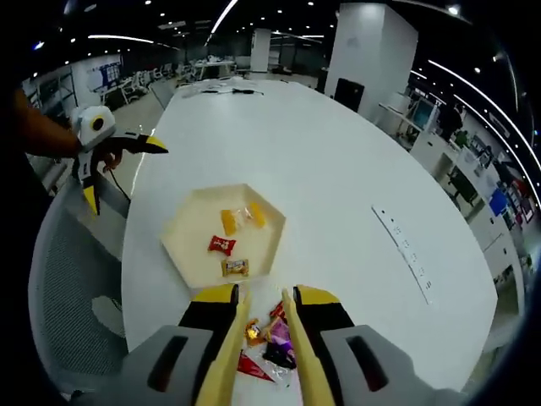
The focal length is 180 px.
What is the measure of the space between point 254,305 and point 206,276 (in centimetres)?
8.7

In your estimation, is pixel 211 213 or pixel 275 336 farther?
pixel 211 213

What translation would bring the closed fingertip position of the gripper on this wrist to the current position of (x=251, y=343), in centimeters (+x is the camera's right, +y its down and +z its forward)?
(-3.4, 13.3, 6.8)

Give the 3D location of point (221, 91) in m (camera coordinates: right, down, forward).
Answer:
(-0.293, -0.746, 0.948)

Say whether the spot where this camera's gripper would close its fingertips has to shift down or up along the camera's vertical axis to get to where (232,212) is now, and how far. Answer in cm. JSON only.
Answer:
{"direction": "up", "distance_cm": 4.7}

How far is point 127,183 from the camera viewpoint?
151.5 centimetres

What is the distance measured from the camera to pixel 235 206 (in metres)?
0.353

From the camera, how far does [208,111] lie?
28.38 inches

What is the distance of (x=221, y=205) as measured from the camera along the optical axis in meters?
0.351

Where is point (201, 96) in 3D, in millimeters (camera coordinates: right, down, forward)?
(-410, -692, 904)

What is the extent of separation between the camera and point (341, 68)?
2048 millimetres

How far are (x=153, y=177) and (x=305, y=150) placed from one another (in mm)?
452

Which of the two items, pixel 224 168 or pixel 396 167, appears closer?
pixel 224 168

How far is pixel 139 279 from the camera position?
0.768ft

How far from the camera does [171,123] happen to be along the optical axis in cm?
62.5

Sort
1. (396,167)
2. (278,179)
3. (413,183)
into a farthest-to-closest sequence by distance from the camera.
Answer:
1. (396,167)
2. (413,183)
3. (278,179)

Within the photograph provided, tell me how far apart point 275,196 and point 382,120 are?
2.702 metres

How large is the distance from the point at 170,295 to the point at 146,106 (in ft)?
16.144

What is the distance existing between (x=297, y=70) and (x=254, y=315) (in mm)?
5983

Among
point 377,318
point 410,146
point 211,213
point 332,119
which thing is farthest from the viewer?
point 410,146

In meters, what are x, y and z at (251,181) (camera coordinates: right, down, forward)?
(-0.038, -0.062, 0.417)

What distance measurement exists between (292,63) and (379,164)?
5.629 m

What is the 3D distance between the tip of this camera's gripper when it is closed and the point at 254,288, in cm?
15.1

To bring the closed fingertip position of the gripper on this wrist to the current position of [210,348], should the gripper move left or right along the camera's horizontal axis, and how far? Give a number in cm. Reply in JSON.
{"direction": "left", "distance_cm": 3.2}

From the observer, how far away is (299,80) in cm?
403.6

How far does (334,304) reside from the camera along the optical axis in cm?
8.0
